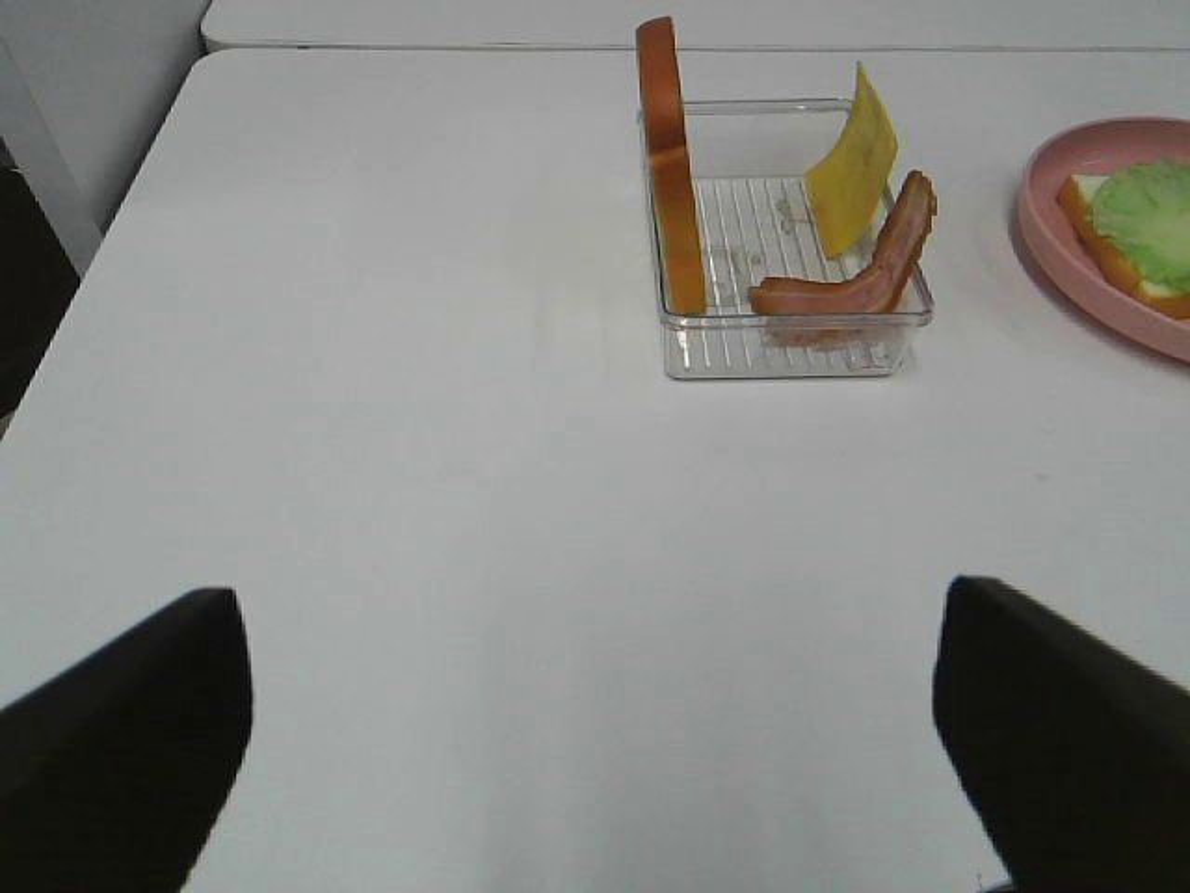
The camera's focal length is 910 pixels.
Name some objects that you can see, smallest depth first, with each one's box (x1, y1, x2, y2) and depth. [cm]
brown sausage: [749, 171, 937, 314], 47.6 cm
green lettuce: [1091, 158, 1190, 292], 52.2 cm
yellow cheese slice: [805, 63, 898, 257], 54.5 cm
bread slice: [1058, 175, 1190, 318], 55.4 cm
pink plate: [1017, 117, 1190, 363], 58.6 cm
clear plastic basket: [653, 99, 933, 380], 58.7 cm

